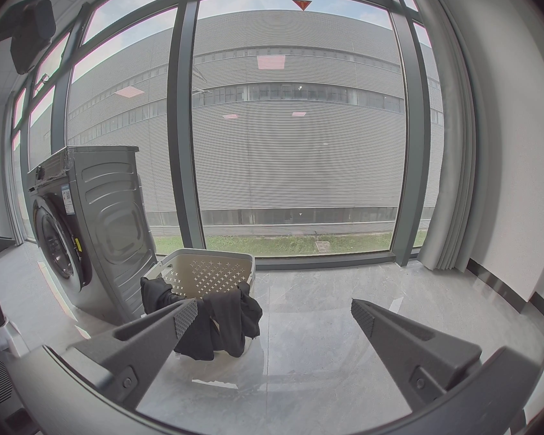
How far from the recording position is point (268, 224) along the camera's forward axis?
3.546ft

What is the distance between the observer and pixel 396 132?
2.887 feet

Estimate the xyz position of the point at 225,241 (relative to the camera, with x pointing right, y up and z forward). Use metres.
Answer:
(-0.316, -0.165, 1.119)

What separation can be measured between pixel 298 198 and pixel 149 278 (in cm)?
87.0

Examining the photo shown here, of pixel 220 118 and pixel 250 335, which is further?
pixel 220 118

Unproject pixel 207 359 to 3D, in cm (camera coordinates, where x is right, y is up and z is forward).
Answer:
(-22.4, -49.9, 45.2)

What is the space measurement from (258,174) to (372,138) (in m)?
0.758

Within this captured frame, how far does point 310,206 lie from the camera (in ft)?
3.427

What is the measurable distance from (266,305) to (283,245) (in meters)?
0.435

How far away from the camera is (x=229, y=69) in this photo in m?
0.758

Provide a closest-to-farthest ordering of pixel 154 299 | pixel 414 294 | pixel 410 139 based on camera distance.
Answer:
pixel 154 299
pixel 414 294
pixel 410 139

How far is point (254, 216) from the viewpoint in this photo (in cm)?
106.3

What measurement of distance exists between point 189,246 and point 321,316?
2.750 ft

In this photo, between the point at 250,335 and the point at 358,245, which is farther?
the point at 358,245

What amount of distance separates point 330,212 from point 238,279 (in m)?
0.707

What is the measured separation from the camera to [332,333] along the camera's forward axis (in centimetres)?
62.2

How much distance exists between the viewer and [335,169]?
96.9 cm

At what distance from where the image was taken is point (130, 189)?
2.102ft

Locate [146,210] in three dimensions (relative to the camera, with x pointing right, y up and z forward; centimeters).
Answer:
(-90.5, 4.7, 103.7)

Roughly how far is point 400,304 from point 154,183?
65.80 inches

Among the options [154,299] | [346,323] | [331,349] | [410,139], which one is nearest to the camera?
[154,299]

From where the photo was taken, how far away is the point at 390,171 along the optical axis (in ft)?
3.171

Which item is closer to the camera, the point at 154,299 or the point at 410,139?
the point at 154,299
